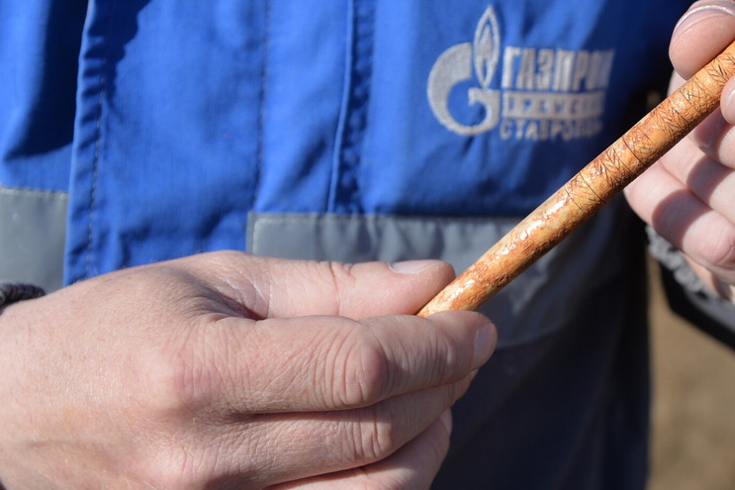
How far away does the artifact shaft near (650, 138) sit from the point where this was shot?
30.7 centimetres.
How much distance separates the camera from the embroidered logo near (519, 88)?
The embroidered logo near (519, 88) sits about 35.8 centimetres away.
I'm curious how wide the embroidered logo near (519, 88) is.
Approximately 6.1 centimetres.
